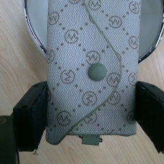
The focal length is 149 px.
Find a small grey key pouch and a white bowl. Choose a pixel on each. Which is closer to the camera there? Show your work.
Small grey key pouch: pixel (92, 64), depth ~ 8.7 cm
White bowl: pixel (154, 31), depth ~ 13.5 cm
Comparison: 8.7 < 13.5
Answer: small grey key pouch
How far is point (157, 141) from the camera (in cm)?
7.3
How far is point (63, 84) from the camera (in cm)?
8.7
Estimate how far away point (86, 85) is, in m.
0.088
